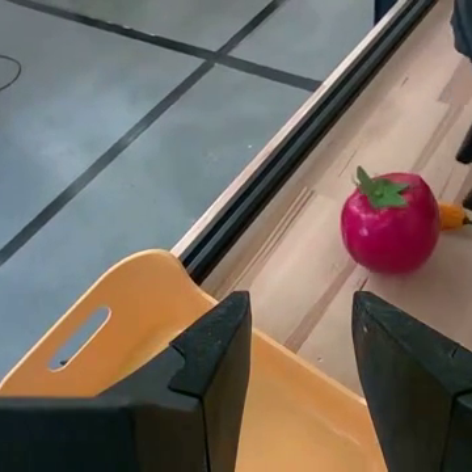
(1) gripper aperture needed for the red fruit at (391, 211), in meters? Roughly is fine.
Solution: roughly 0.06 meters
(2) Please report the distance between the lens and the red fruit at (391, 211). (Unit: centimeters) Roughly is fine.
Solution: roughly 26 centimeters
